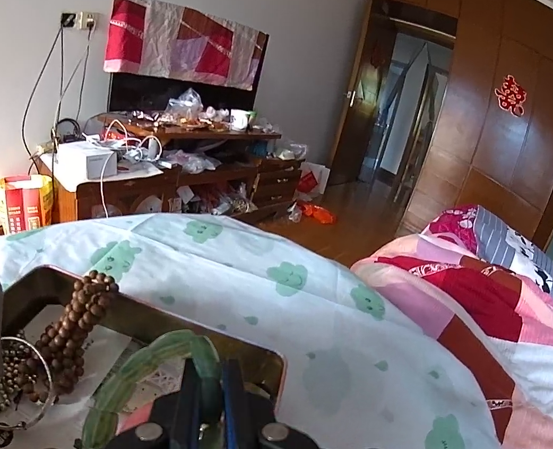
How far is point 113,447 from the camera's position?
0.178 feet

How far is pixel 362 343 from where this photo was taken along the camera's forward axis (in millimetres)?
292

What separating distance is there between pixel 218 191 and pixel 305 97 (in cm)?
130.9

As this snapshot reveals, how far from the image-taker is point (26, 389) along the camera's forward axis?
13.7 centimetres

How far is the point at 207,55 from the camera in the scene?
1.474 metres

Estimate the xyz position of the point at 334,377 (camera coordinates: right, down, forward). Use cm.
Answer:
(5.2, 12.3, 24.8)

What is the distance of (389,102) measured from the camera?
13.063ft

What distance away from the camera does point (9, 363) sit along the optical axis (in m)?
0.143

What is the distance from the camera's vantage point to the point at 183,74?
55.73 inches

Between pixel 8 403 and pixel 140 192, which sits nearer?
pixel 8 403

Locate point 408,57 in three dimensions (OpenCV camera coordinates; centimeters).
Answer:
(179.9, -221.2, 359.1)

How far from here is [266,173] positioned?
1817mm

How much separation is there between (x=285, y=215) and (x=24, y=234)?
1933 mm

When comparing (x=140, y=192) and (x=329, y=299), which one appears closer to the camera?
(x=329, y=299)

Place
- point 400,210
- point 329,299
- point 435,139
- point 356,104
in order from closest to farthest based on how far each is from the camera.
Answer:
point 329,299, point 435,139, point 356,104, point 400,210

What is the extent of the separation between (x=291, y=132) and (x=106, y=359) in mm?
2485

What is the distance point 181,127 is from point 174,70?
1.105ft

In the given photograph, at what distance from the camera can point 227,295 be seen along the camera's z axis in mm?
302

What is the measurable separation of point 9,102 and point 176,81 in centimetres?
78.0

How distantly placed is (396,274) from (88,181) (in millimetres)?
944

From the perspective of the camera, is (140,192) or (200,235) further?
(140,192)

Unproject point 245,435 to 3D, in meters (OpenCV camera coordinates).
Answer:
(-0.006, 0.052, 0.069)

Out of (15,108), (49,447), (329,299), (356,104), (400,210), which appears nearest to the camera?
(49,447)
